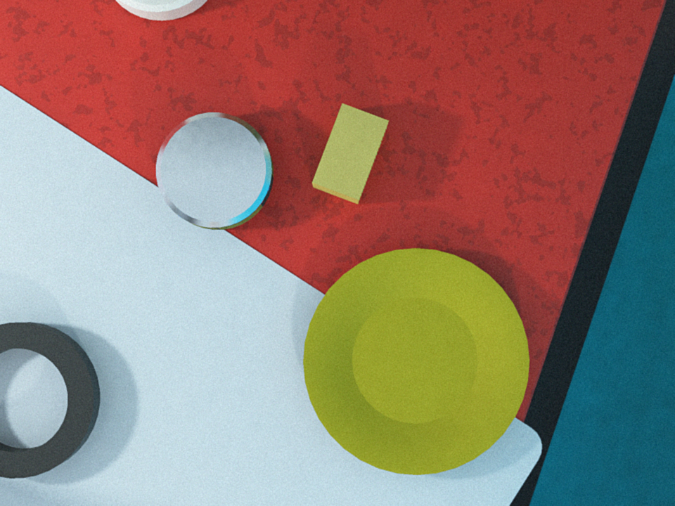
Query: What's the biggest dimension of the block, in centimeters? Reply in plain English.
Result: The overall length of the block works out to 6.5 centimeters.
Query: Planning a pinch grasp on the plate: how wide is it, in centimeters? Reply in plain English.
Result: To fit around the plate, the fingers should spread 16.6 centimeters.
Query: How far from the camera would you say the plate is, in centimeters? Reply in plain English.
Result: From the lens, the plate is about 89.0 centimeters away.
Query: will need to grip the block, how wide is it
[centimeters] Reply in plain English.
Result: A grasp on the block requires a jaw opening of about 3.6 centimeters.
Query: Camera-to-block range, in centimeters? Reply in plain English.
Result: Relative to the camera, the block sits at a depth of 86.6 centimeters.
Query: distance the plate near [416, 361] and the block near [349, 153]
[centimeters] Reply in plain English.
Result: The estimated distance from the block near [349, 153] to the plate near [416, 361] is 16.4 centimeters.
